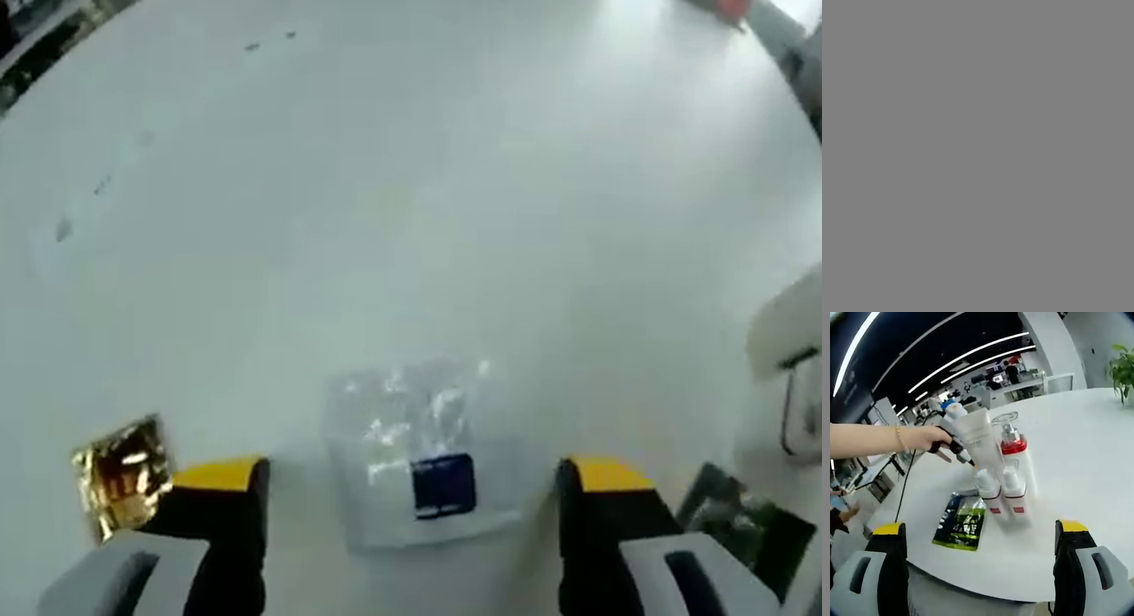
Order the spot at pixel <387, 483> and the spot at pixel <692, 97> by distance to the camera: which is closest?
The spot at pixel <387, 483>.

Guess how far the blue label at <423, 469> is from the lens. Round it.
Approximately 12 cm.

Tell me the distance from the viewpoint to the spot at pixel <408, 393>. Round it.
Approximately 13 cm.

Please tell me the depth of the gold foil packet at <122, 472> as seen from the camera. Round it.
Approximately 11 cm.

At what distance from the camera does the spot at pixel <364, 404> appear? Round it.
Approximately 13 cm.

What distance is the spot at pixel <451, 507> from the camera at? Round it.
Approximately 12 cm.

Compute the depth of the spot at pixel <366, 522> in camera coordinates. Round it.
Approximately 12 cm.

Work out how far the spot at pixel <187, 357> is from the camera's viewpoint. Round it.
Approximately 14 cm.

